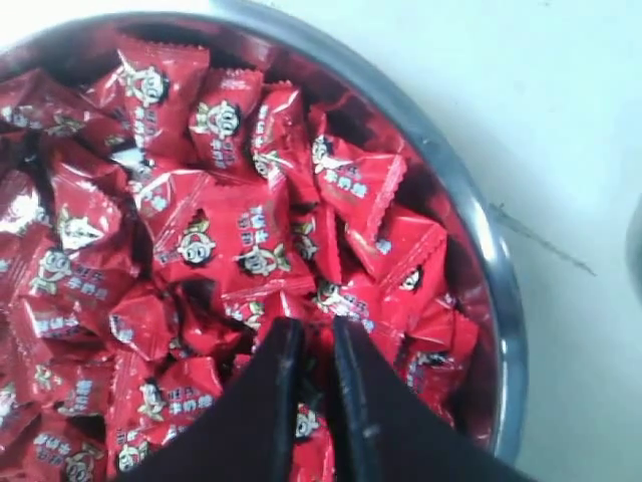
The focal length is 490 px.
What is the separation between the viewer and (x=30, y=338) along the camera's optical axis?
18.1 cm

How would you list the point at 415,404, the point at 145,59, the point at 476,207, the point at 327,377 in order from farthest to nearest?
the point at 145,59 > the point at 476,207 > the point at 327,377 > the point at 415,404

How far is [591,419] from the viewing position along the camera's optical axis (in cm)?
17.7

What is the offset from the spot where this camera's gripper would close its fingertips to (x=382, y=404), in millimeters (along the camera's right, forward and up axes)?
(11, -41, 3)

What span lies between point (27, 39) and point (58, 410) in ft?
0.422

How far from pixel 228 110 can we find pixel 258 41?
27mm

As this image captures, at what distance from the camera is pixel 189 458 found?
2.48 inches

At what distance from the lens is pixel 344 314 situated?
0.169 m

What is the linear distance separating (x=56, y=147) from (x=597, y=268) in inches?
7.63

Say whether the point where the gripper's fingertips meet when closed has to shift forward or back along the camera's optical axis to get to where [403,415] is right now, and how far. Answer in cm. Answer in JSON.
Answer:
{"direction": "back", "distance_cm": 4.4}

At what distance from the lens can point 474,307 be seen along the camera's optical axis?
15.1cm

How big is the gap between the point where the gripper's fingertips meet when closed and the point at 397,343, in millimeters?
54

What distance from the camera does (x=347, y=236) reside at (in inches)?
6.54

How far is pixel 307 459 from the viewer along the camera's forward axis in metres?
0.159

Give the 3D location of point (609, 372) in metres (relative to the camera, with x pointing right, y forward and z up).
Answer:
(0.101, 0.173, -0.053)

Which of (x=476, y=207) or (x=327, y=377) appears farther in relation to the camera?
(x=476, y=207)

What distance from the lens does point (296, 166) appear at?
163 millimetres

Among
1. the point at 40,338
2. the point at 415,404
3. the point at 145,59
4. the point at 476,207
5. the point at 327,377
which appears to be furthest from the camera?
the point at 40,338

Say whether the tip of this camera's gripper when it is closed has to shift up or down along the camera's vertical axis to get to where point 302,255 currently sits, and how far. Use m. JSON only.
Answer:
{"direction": "up", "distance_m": 0.020}

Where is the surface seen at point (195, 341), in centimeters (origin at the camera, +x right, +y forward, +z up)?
(-4.5, 17.9, -4.4)

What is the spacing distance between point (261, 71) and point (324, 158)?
36mm

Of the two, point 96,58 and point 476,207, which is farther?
point 96,58

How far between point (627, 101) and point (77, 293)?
196 mm

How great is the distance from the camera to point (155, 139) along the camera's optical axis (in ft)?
0.546

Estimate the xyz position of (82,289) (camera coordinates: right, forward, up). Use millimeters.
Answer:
(-84, 176, -25)

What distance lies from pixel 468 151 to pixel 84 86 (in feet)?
0.446
